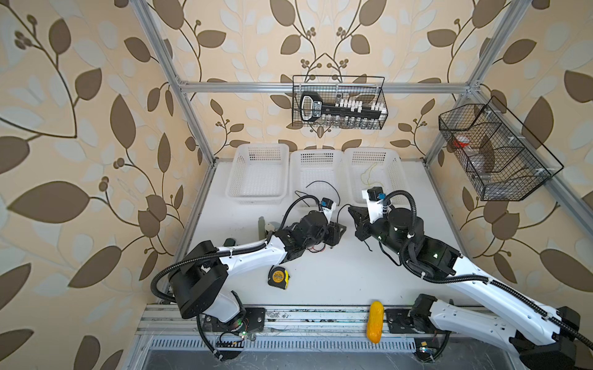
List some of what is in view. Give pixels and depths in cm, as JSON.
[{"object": "back black wire basket", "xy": [319, 102], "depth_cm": 83.4}, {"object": "yellow corn toy", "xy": [376, 314], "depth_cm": 73.4}, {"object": "black socket tool set", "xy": [312, 108], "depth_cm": 85.6}, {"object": "side black wire basket", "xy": [490, 144], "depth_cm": 80.9}, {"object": "yellow black tape measure", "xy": [279, 277], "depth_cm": 81.3}, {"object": "red white item in basket", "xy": [462, 141], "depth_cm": 81.5}]
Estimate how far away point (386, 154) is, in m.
1.14
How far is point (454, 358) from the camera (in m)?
0.68
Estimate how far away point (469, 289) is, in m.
0.45
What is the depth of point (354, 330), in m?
0.74
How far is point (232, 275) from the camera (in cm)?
47.0
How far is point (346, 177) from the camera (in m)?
1.02
